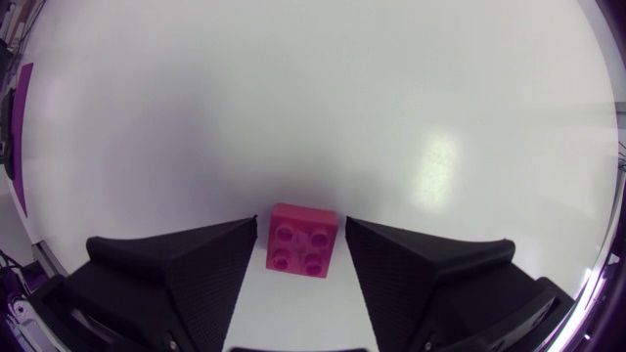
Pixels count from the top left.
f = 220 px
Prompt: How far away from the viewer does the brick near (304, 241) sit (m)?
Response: around 0.099 meters

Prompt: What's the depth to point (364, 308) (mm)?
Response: around 122 millimeters

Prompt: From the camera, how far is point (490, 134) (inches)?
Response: around 4.2 inches

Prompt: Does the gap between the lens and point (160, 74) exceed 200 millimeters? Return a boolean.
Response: false

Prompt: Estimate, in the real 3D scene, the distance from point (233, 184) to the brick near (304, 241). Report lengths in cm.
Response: around 5.0 centimeters

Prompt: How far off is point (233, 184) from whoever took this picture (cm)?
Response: around 11.8 centimeters

